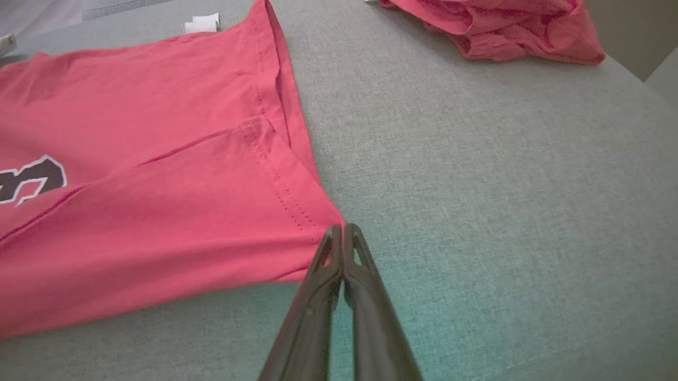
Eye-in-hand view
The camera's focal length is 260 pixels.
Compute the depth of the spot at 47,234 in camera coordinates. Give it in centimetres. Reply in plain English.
Seen from the camera, the spot at 47,234 lies at a depth of 12.0 cm.
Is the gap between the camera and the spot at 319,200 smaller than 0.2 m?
yes
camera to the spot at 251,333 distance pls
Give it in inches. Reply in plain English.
The distance from the camera to the spot at 251,333 is 4.7 in.
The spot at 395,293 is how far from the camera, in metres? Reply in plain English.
Seen from the camera, the spot at 395,293 lies at a depth of 0.125 m.
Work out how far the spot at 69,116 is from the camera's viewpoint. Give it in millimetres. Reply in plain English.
The depth of the spot at 69,116 is 167 mm.
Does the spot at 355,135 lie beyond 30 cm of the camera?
no
